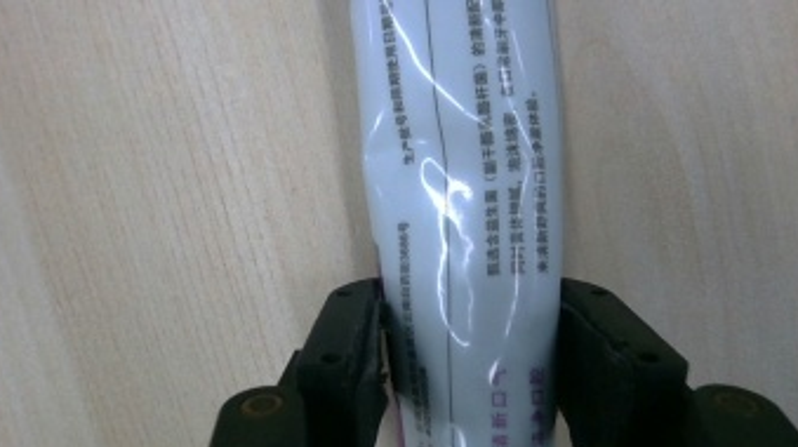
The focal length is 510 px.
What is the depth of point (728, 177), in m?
0.109
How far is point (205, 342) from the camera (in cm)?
11.1
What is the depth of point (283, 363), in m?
0.111
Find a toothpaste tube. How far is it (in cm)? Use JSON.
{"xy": [455, 57], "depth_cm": 7.5}
